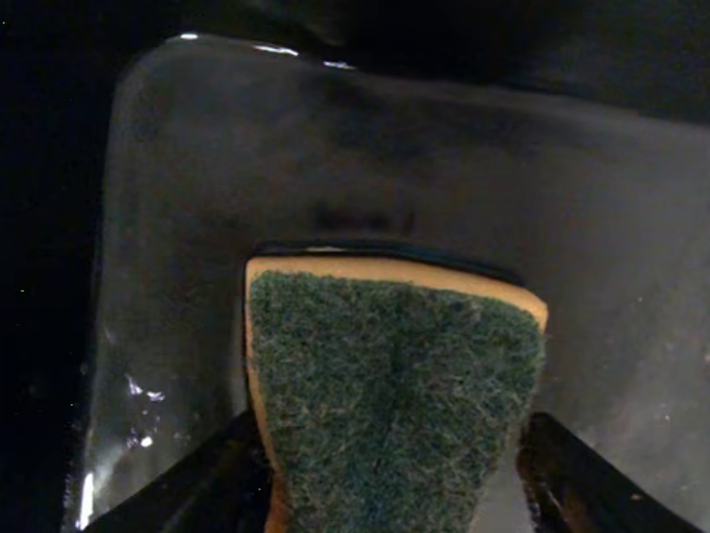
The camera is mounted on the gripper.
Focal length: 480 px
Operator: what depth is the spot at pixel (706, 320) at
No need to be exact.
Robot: approx. 11 centimeters
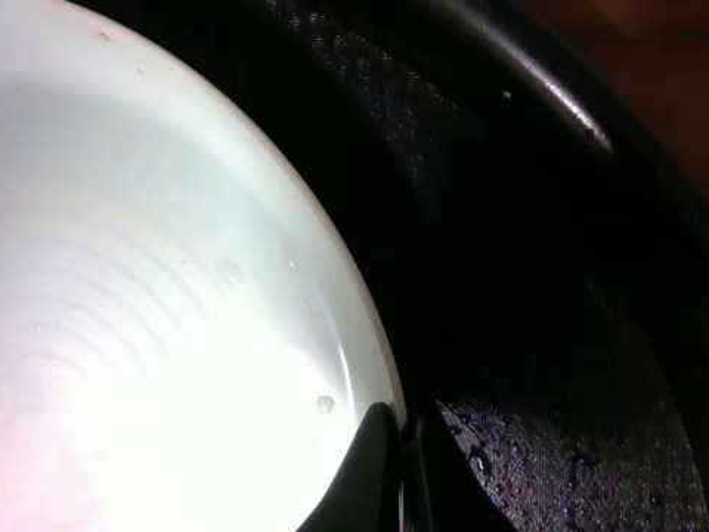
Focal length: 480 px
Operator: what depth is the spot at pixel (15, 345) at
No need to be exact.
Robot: approx. 12 centimeters
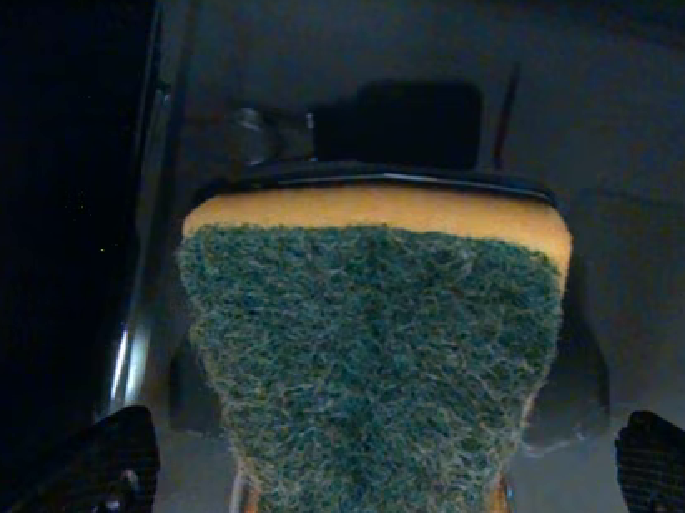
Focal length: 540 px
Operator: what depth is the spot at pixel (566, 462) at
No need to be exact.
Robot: approx. 11 centimeters
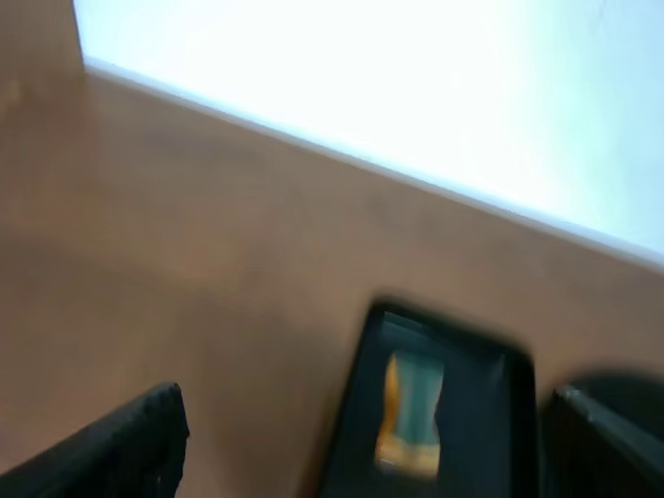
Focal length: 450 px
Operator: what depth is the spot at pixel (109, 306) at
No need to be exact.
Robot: approx. 46 centimeters
